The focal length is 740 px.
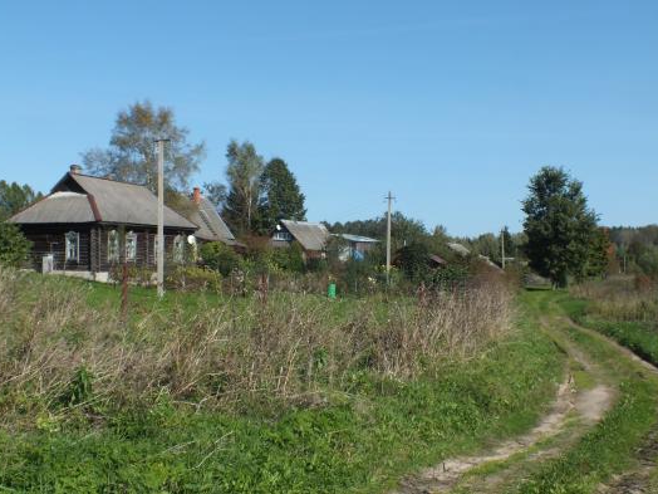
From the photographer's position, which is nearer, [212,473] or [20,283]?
[212,473]

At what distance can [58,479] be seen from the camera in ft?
18.8

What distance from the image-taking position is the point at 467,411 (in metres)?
10.8

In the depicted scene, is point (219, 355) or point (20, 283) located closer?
point (219, 355)

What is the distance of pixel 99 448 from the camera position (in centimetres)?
653

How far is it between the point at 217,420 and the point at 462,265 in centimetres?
2411

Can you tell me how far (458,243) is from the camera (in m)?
77.8

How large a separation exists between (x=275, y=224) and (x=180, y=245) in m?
35.8

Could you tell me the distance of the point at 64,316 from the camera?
9.65 meters

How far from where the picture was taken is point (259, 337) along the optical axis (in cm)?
987

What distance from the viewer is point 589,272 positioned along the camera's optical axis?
53.9 m

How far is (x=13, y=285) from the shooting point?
1155 cm

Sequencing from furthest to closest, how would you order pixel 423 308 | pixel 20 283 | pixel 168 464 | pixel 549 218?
pixel 549 218 → pixel 423 308 → pixel 20 283 → pixel 168 464

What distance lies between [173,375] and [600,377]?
1101 centimetres

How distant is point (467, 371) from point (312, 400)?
4.47m

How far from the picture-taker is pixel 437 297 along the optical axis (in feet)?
51.2

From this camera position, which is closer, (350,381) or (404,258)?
(350,381)

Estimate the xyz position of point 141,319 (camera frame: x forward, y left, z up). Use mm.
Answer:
(10130, 2570, -998)

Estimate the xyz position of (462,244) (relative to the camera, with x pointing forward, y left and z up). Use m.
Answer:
(78.95, -14.43, 0.27)

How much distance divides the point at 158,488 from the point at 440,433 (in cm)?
466

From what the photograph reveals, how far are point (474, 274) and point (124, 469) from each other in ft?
80.4

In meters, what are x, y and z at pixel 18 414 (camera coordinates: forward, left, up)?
(7.40, 3.10, -1.67)

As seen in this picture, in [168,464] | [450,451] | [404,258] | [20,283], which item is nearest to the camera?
[168,464]
